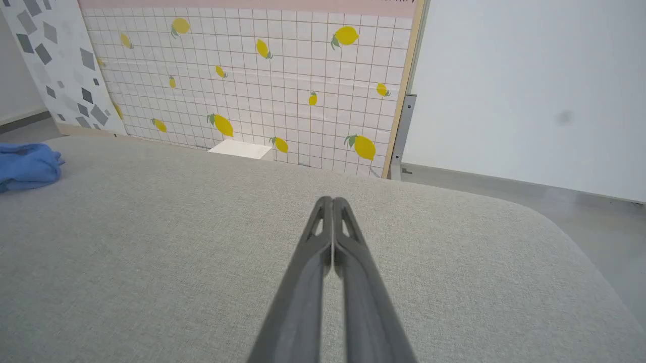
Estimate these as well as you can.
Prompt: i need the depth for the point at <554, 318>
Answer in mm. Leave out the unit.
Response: 243

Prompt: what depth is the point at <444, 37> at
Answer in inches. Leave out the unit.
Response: 32.9

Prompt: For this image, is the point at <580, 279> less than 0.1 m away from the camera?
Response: no

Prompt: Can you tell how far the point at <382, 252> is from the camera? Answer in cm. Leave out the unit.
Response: 29.1

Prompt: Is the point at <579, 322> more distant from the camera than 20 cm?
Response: yes

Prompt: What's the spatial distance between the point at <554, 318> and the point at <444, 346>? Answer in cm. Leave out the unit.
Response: 13.6

